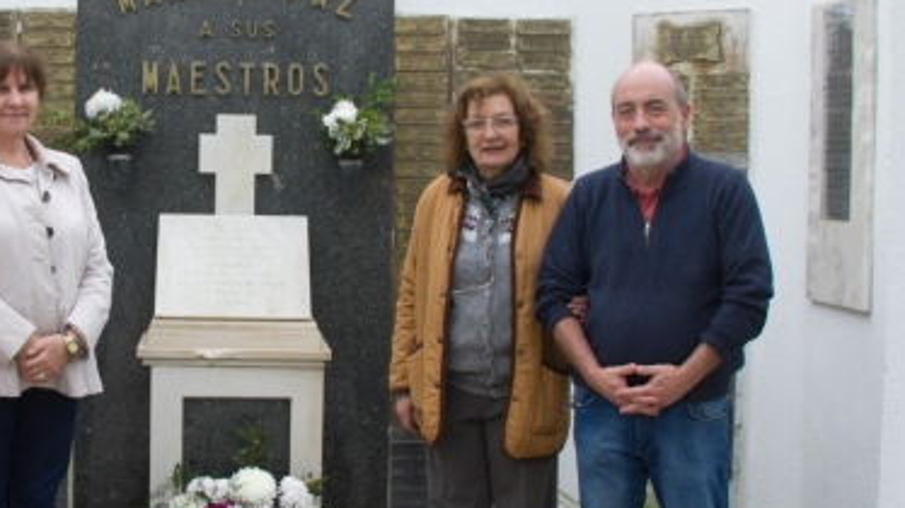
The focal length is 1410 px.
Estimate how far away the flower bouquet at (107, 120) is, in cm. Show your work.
Edges: (74, 123), (154, 123)
Actual span ≈ 25.4 cm
Span in pixels = 154 − 74 = 80 px
Distance = focal length × actual span / span in pixels = 1410 × 25.4 / 80 = 447.7 cm
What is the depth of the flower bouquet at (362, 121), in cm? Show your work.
Edges: (370, 74), (369, 153)
Actual span ≈ 25.3 cm
Span in pixels = √((370 − 369)² + (153 − 74)²) = 79 px
Distance = focal length × actual span / span in pixels = 1410 × 25.3 / 79 = 451.6 cm
